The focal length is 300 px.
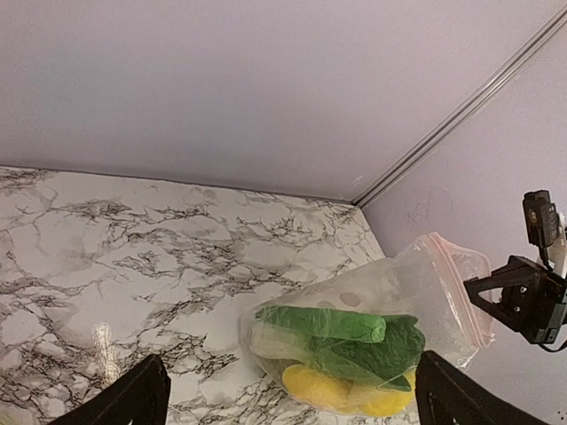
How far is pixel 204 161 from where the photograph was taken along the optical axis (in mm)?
532

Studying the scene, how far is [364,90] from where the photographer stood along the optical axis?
0.53m

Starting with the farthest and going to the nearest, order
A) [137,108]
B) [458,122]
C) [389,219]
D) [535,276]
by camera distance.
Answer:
1. [389,219]
2. [458,122]
3. [137,108]
4. [535,276]

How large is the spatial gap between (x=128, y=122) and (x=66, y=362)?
337 mm

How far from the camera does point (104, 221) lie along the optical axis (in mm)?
386

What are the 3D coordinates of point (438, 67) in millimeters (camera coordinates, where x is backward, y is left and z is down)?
(-539, -335, -316)

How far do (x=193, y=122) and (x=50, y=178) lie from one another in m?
0.25

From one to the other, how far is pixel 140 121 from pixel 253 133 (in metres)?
0.20

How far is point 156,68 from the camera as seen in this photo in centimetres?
34.7

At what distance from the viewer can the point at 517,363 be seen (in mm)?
536

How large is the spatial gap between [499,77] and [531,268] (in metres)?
0.65

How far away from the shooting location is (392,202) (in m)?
0.86

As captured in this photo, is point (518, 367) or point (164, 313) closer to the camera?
point (164, 313)

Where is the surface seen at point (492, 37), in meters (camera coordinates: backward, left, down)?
(-0.495, -0.482, -0.409)

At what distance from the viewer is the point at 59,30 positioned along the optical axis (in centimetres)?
23.8

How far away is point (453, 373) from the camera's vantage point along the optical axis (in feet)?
0.23

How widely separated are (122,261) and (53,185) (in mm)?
163

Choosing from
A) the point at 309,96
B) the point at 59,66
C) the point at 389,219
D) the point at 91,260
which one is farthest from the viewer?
the point at 389,219

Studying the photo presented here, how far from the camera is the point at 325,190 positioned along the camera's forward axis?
2.634ft

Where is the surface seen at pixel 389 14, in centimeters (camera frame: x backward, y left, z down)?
(-39.6, -17.2, -32.5)

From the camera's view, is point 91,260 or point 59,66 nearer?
point 59,66

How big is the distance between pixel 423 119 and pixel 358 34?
0.36 metres

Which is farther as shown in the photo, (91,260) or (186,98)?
(186,98)
